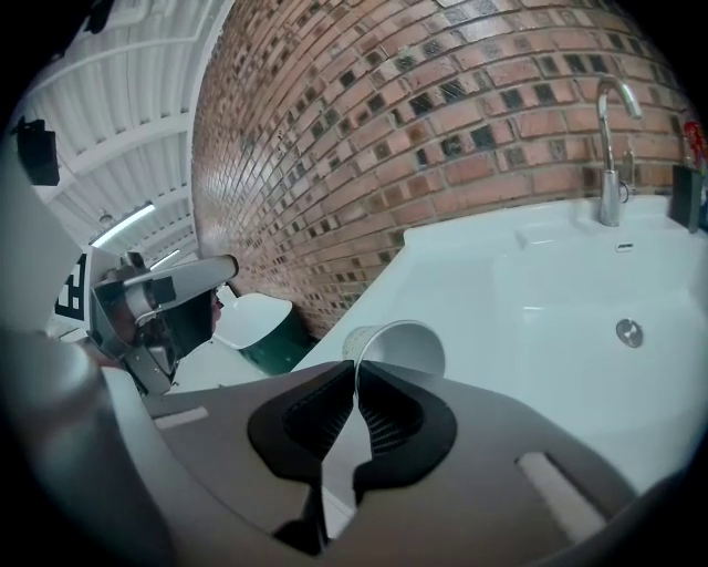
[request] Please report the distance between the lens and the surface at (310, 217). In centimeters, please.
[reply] I'd say 67.0 cm.
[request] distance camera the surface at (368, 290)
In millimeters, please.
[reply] Approximately 307 mm.
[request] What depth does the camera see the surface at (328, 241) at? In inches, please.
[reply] It's about 27.3 in away.
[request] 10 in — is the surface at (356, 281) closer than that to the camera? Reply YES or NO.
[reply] NO
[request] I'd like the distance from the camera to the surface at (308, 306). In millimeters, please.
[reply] 1197 mm, roughly.
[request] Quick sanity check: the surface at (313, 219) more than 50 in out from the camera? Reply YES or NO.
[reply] NO
